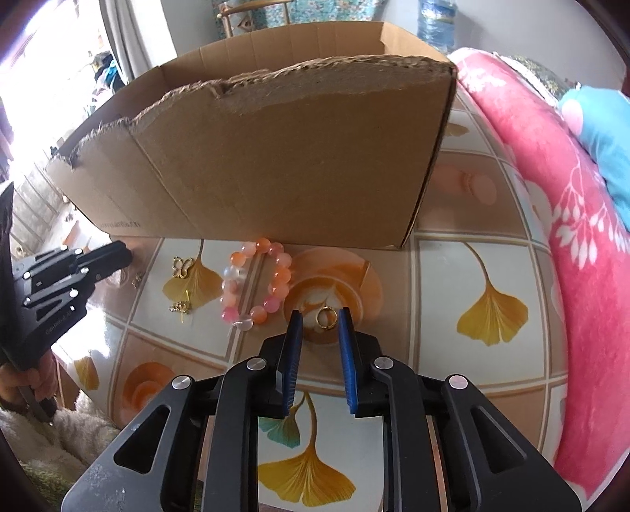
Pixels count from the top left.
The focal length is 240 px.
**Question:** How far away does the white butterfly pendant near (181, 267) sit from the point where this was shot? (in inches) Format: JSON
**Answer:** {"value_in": 6.2}

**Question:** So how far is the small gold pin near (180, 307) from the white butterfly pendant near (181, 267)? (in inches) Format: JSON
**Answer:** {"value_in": 1.2}

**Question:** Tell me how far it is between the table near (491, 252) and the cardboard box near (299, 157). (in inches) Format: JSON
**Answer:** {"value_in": 5.5}

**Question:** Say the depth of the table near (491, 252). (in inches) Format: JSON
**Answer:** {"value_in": 5.5}

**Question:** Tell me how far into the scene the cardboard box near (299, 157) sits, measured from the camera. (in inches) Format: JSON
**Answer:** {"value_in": 3.7}

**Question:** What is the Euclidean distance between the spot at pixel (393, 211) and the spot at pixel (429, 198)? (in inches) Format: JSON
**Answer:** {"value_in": 2.7}

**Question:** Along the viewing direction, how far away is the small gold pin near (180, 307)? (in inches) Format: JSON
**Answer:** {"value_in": 5.7}

